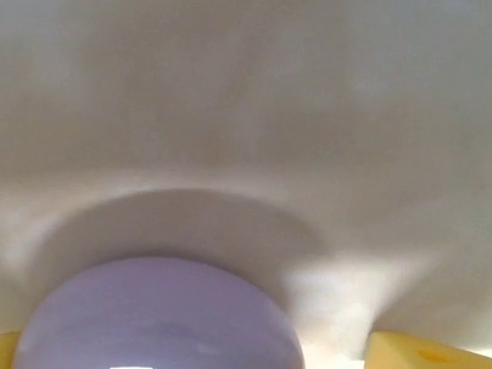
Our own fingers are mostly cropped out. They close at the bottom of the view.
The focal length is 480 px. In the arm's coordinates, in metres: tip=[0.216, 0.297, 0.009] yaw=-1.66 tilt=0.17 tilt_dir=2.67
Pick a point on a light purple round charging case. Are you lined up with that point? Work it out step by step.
Light purple round charging case: pixel (154, 358)
Going straight down, the gripper lands at: (202, 355)
Offset right in the image ≈ -0.006 m
Offset up in the image ≈ 0.016 m
Image right, in the arm's axes = (cos(yaw), sin(yaw)) = (cos(-1.66), sin(-1.66)) = (-0.089, -0.996)
Image up, in the arm's axes = (-sin(yaw), cos(yaw)) = (0.996, -0.089)
Move = offset right * image right + offset up * image up = -0.006 * (-0.089, -0.996) + 0.016 * (0.996, -0.089) = (0.016, 0.005) m
Goal = tip + move = (0.216, 0.297) + (0.016, 0.005) = (0.232, 0.302) m
Length of the move = sqrt(0.016^2 + 0.005^2) = 0.017 m
Lined up (within 0.02 m)? 0.017 < 0.02, so yes
